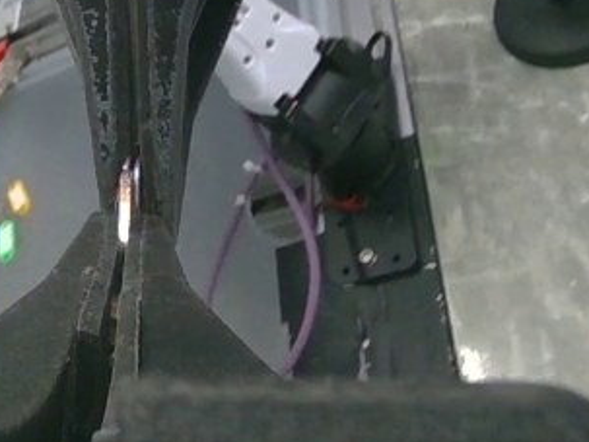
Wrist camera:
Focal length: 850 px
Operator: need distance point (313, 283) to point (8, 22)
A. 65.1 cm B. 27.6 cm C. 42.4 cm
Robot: A
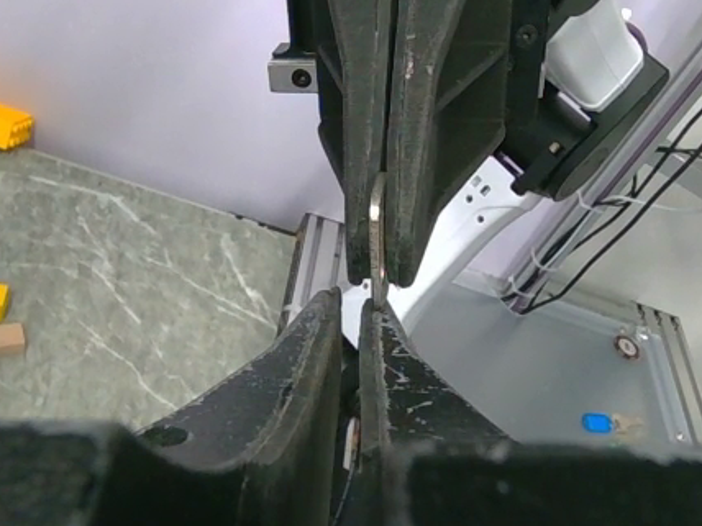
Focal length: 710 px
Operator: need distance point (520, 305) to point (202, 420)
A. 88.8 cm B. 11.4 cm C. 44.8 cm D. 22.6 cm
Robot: A
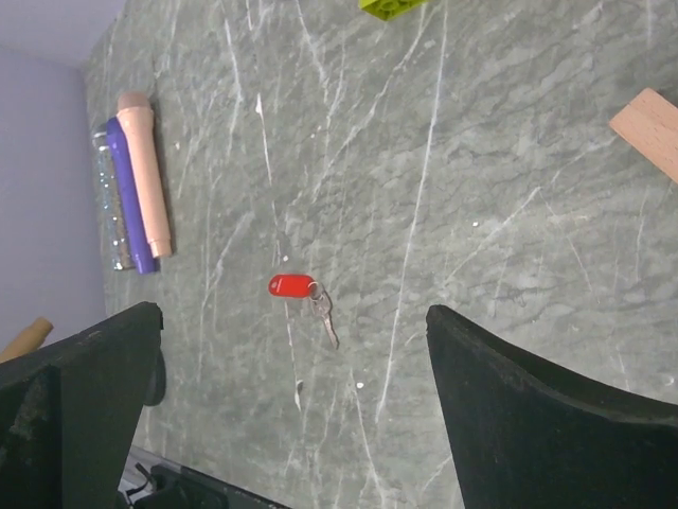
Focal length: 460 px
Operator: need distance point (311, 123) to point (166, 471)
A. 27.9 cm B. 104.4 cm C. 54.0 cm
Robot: C
